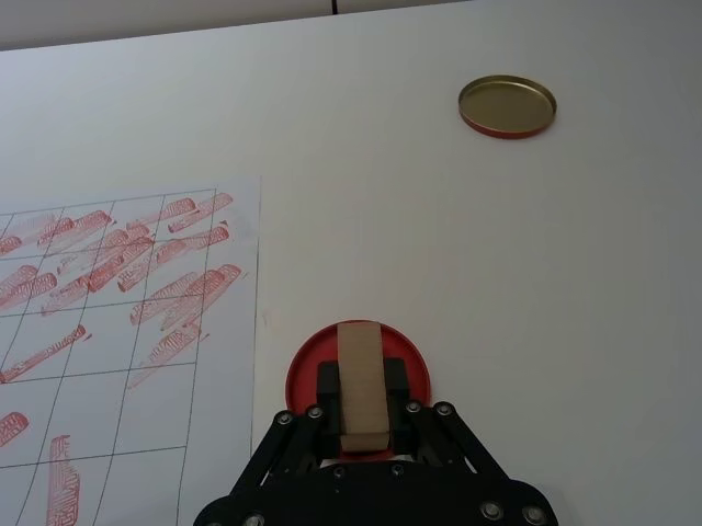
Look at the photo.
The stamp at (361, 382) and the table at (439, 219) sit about 123 millimeters from each other.
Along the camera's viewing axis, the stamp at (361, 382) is 164 millimeters out.
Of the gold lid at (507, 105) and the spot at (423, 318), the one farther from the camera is the gold lid at (507, 105).
